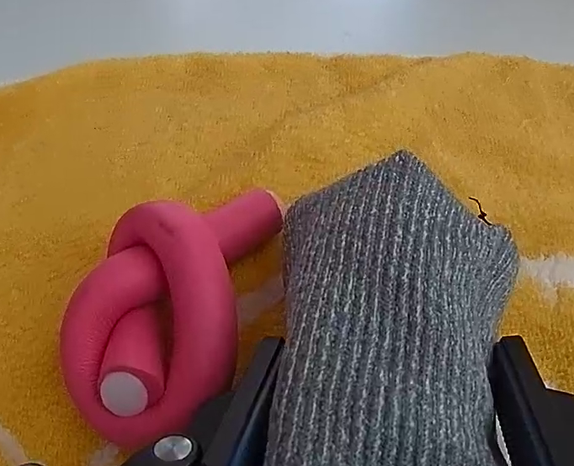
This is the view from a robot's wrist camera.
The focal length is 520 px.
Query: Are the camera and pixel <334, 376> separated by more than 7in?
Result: Nope.
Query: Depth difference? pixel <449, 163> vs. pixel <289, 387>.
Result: 3.3in.
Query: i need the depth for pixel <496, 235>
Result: 4.5in.
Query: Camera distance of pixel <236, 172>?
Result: 6.8in.
